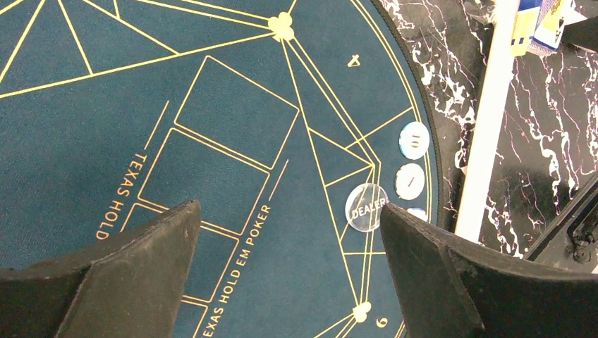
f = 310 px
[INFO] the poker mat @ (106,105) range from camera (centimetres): 21
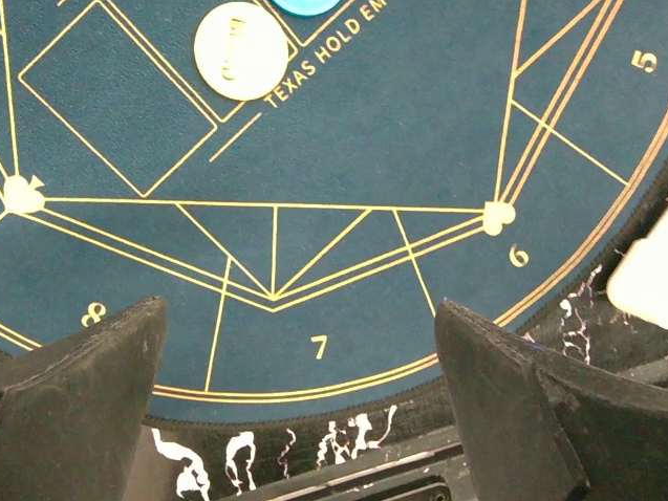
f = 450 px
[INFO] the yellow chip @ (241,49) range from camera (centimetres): 25
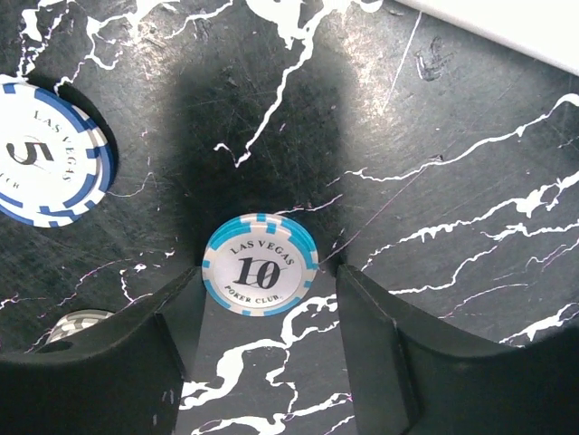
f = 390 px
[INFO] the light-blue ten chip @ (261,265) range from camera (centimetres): 14
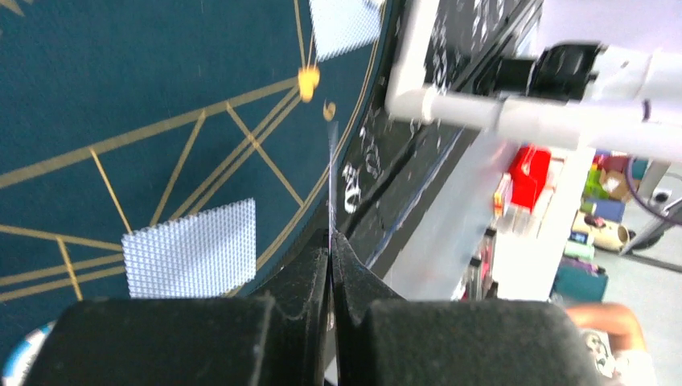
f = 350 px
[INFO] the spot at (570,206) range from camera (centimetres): 267
